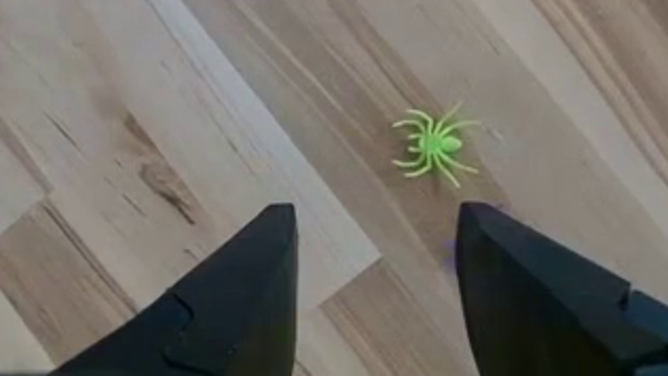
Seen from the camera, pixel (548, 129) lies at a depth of 0.26 m.
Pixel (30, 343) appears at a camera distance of 0.28 m.
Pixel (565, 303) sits 0.07 m from the camera.
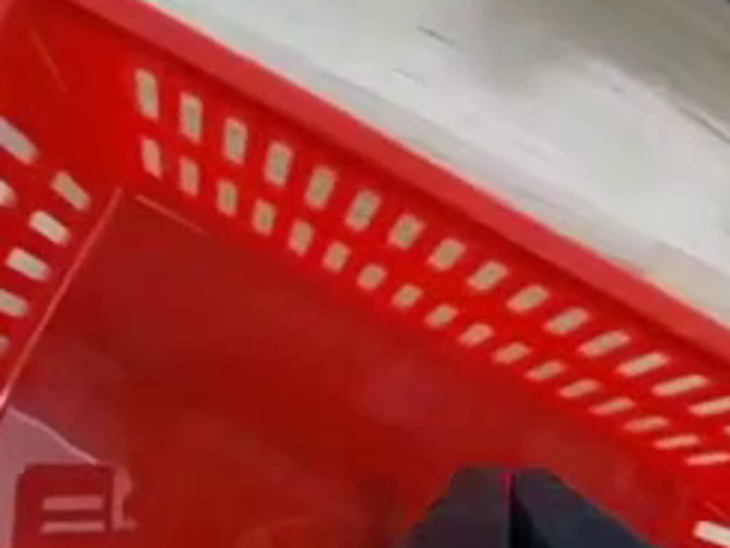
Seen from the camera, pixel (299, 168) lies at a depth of 0.14 m.
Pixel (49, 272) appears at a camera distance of 0.17 m.
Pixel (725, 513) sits 0.17 m from the camera.
